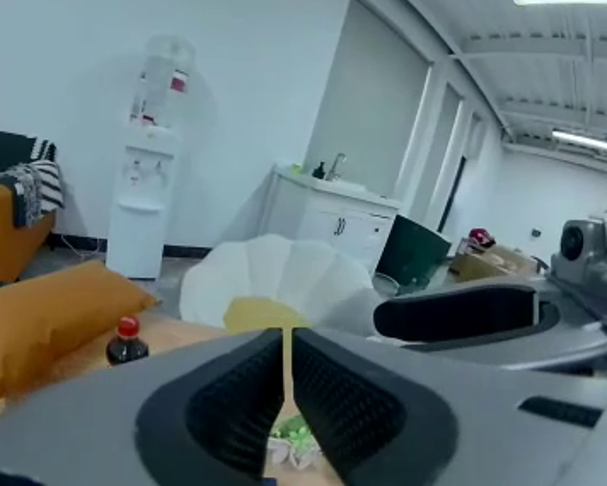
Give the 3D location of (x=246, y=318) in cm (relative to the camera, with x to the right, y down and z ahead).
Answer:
(-23.3, 31.6, 104.9)

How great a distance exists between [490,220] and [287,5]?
503.6 cm

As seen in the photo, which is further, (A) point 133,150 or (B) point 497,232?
(B) point 497,232

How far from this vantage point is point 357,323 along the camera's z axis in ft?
3.506

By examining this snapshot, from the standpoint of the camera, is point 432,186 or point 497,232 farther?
point 497,232

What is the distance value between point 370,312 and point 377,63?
222.5 cm

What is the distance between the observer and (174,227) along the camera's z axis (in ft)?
5.214

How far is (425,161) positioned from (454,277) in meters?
1.667

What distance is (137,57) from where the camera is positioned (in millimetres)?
1021

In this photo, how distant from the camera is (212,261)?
3.771ft

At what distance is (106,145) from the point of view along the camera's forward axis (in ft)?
3.765

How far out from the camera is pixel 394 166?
2.747m

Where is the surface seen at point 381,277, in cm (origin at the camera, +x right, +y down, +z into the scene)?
(76.1, 34.3, 251.1)

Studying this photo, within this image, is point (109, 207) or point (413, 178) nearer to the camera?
point (109, 207)

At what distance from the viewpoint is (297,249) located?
1.358 metres

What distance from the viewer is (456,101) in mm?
3030

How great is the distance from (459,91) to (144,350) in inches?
160.42

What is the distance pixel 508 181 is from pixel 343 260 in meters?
4.840

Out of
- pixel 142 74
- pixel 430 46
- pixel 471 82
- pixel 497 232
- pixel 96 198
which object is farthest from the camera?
pixel 497 232

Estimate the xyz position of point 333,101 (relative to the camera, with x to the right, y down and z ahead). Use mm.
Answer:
(264, -1168, 1930)

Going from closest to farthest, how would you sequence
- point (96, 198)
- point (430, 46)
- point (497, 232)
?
point (96, 198) → point (430, 46) → point (497, 232)

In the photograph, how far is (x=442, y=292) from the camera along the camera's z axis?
14.8 centimetres

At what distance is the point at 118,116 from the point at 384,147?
7.815 ft
